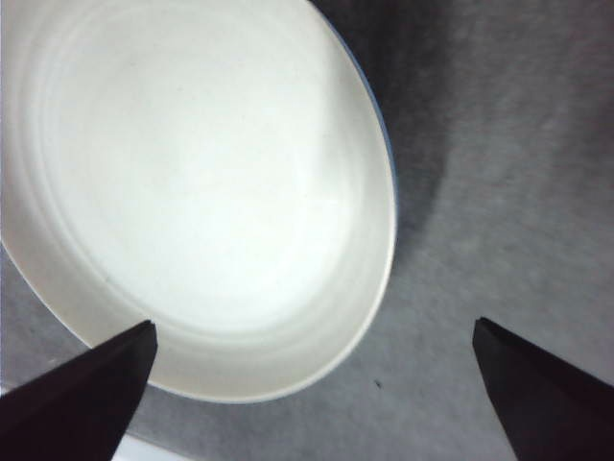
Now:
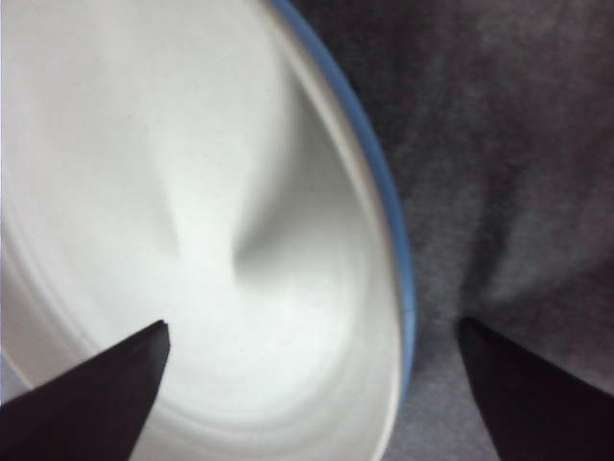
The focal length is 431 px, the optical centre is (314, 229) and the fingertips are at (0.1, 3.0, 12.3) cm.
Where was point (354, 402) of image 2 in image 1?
[352, 287]
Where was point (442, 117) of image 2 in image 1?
[405, 89]
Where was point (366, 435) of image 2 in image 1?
[361, 306]
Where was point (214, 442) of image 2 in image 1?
[233, 350]
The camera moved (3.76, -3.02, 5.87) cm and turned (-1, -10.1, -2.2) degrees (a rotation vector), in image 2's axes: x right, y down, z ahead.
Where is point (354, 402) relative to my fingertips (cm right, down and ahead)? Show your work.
Same point in image 1: (352, 287)
Lens distortion: small
Without the rotation = (352, 287) rotated by (1, 10.1, 2.2) degrees = (428, 284)
Parallax in y = 284 − 402 = -118 px
Pixels from centre = 284 − 229 = 55 px
Depth = (focal length × move down − pixels from centre × move ahead) ÷ parallax = (431 × (-3.02) − 55 × 5.87) ÷ (-118) = (-1301.62 − 322.85) ÷ (-118) = -1624.47 ÷ (-118) = 13.8 cm
Right of the camera = (x − centre x) × depth ÷ focal length = (354 − 314) × 13.8 ÷ 431 = 1.3 cm
Down from the camera = (y − centre y) × depth ÷ focal length = (402 − 229) × 13.8 ÷ 431 = 5.5 cm
Offset = (right, down, depth) − fingertips = (1.3, 5.5, 13.8) − (0.1, 3.0, 12.3) = (1.2, 2.5, 1.5) cm
Between the fingers? no
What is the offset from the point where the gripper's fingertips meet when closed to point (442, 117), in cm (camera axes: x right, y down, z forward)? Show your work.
Same point in image 1: (405, 89)
Lens distortion: small
Without the rotation = (405, 89) rotated by (1, 10.1, 2.2) degrees = (495, 78)
Parallax in x = 495 − 442 = 53 px
Pixels from centre = 495 − 314 = 181 px
Depth = (focal length × move right − pixels from centre × move ahead) ÷ parallax = (431 × 3.76 − 181 × 5.87) ÷ 53 = (1620.56 − 1062.47) ÷ 53 = 558.09 ÷ 53 = 10.5 cm
Right of the camera = (x − centre x) × depth ÷ focal length = (442 − 314) × 10.5 ÷ 431 = 3.1 cm
Down from the camera = (y − centre y) × depth ÷ focal length = (117 − 229) × 10.5 ÷ 431 = -2.7 cm
Offset = (right, down, depth) − fingertips = (3.1, -2.7, 10.5) − (0.1, 3.0, 12.3) = (3.0, -5.7, -1.8) cm
Between the fingers? no
